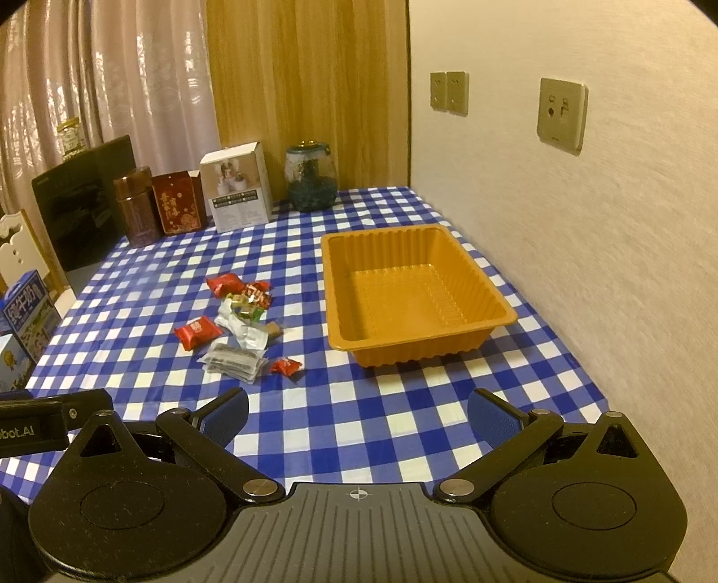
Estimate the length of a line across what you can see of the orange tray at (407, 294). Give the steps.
Real size ≈ 21.3 cm
Opposite edges: (325, 302), (493, 285)
Apparent size = √((493 - 325)² + (302 - 285)²) = 169 px
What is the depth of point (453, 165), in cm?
64.2
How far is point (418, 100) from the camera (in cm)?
72.7
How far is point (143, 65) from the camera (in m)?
1.065
